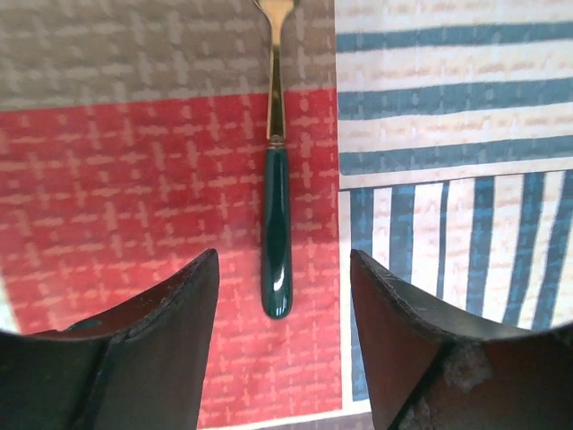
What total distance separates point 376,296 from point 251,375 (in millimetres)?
117

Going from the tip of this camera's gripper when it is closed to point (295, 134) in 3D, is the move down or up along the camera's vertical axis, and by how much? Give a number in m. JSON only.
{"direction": "up", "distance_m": 0.055}

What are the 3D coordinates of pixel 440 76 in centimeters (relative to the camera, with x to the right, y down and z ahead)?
(6.8, -6.2, 15.5)

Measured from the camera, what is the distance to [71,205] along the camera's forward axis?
0.154 m

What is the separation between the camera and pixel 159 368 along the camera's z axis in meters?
0.080

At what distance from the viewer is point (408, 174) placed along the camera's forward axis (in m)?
0.167

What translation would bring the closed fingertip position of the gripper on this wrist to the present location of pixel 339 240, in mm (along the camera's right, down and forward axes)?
(27, -6, 23)

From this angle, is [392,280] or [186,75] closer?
[392,280]

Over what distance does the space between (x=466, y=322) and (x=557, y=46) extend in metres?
0.155

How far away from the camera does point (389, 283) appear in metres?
0.103

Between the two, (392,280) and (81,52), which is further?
(81,52)

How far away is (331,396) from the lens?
20.1cm

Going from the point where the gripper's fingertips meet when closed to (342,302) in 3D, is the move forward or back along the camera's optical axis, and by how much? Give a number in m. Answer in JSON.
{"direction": "forward", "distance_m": 0.034}

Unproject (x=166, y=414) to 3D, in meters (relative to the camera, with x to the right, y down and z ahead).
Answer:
(-0.030, 0.049, 0.085)

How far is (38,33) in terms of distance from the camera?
5.30 inches

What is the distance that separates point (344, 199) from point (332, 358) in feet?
0.299

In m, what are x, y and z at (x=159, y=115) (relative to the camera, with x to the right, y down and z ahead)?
(-0.055, -0.043, 0.148)

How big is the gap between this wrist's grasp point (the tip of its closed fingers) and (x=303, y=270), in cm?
2.9

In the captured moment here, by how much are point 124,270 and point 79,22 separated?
106 millimetres

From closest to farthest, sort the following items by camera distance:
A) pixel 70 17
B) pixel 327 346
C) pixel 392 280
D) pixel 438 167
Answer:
pixel 392 280 → pixel 70 17 → pixel 438 167 → pixel 327 346

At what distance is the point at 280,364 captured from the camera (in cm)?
19.0

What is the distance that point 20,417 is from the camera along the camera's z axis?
1.73 inches

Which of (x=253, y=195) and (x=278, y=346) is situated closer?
(x=253, y=195)

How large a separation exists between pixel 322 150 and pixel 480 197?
0.085 meters

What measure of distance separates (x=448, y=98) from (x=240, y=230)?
114 mm

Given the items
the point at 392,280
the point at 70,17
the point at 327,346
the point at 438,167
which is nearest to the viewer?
the point at 392,280

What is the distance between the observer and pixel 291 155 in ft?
0.521
